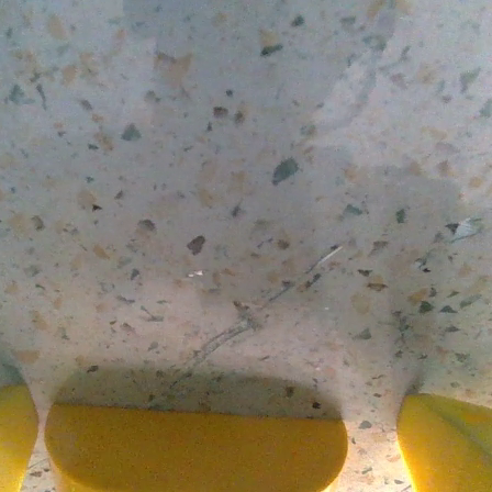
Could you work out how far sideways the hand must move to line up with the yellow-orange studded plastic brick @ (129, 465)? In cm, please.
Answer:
1.6 cm to the left
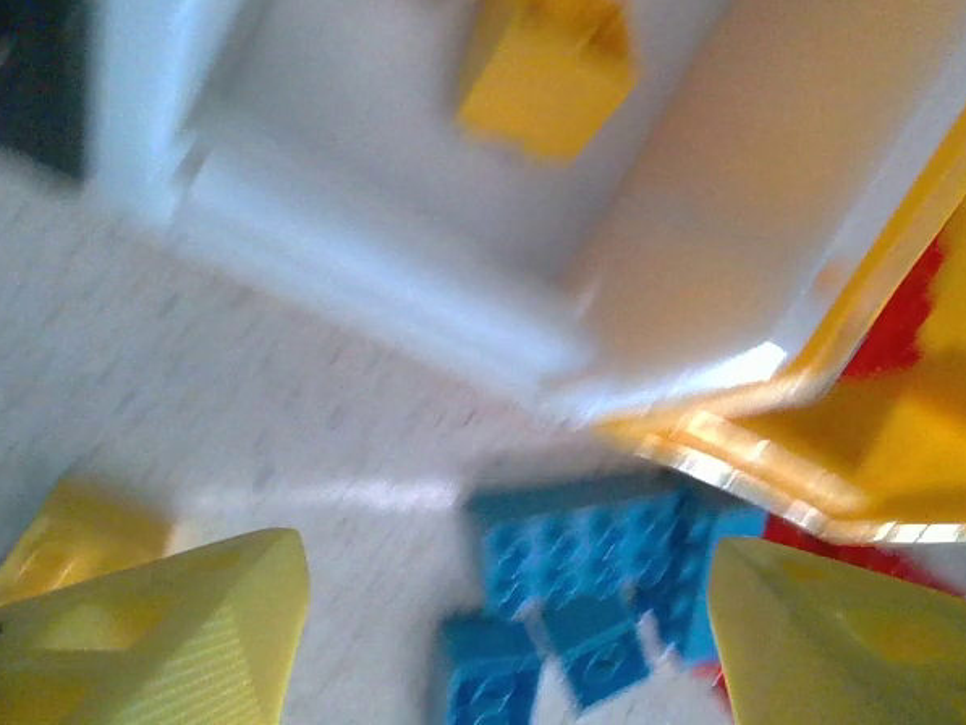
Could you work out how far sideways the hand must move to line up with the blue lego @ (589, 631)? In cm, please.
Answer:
2.8 cm to the right
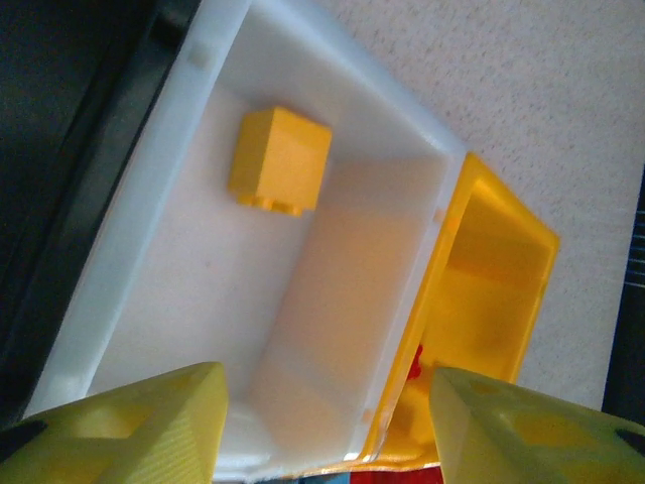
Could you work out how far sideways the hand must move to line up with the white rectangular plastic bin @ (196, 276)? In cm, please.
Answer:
6.3 cm to the left
